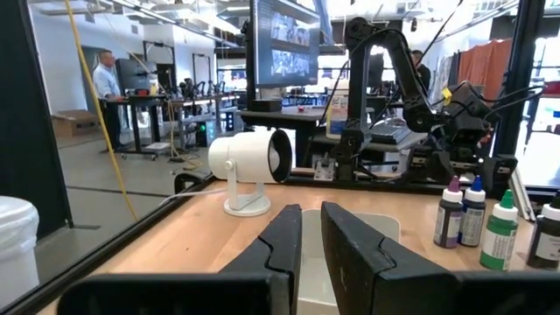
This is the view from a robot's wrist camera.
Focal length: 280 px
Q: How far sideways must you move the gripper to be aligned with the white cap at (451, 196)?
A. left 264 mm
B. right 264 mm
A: B
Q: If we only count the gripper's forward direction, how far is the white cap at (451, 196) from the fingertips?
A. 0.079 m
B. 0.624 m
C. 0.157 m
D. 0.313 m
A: D
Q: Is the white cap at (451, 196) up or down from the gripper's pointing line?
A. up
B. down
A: B
